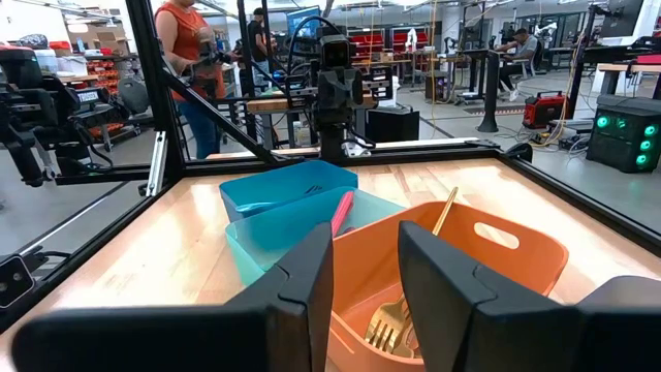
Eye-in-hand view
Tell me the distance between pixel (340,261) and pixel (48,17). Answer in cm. The distance is about 478 centimeters.
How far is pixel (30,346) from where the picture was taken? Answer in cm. Roughly 4 centimeters.
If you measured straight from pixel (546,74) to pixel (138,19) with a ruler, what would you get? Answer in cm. 494 centimeters
